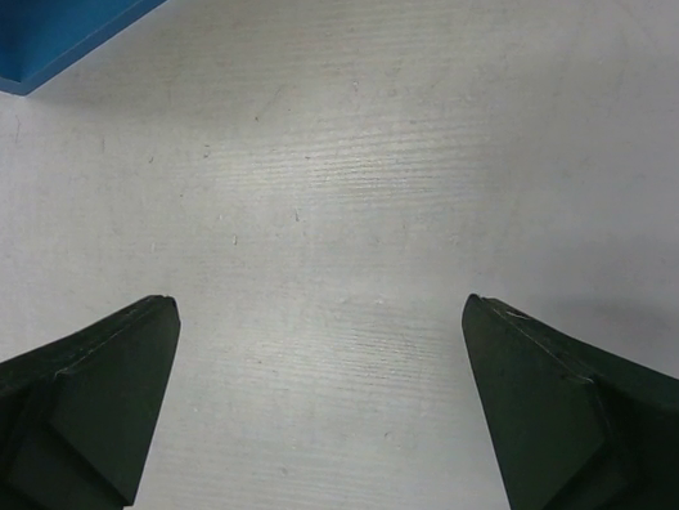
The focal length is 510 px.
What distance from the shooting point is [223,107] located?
27.8 cm

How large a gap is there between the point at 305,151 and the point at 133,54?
124 mm

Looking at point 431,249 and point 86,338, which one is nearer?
point 86,338

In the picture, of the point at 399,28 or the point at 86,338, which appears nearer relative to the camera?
the point at 86,338

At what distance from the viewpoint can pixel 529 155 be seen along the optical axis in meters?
0.241

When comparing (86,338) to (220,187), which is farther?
(220,187)

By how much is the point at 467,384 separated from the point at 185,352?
159 millimetres

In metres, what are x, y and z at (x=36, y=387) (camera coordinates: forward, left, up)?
(0.080, 0.049, -0.021)

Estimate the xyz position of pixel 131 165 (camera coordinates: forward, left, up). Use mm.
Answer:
(296, 124, 54)

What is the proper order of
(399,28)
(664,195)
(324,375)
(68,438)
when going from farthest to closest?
(324,375) → (399,28) → (664,195) → (68,438)

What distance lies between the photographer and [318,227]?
10.62 inches

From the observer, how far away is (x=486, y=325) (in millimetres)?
135

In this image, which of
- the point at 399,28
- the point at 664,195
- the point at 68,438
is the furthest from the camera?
the point at 399,28

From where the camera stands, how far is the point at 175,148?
28.7 cm

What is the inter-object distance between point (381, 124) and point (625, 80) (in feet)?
0.368

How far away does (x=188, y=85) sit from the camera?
0.282 metres

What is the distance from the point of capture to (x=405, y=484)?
0.269 meters

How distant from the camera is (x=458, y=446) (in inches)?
10.25

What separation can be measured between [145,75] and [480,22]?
0.188 meters

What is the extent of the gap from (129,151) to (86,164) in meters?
0.032

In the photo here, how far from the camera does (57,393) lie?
84 millimetres

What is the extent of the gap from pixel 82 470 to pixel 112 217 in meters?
0.235

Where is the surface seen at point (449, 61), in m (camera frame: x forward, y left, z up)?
(0.246, -0.054, 0.095)
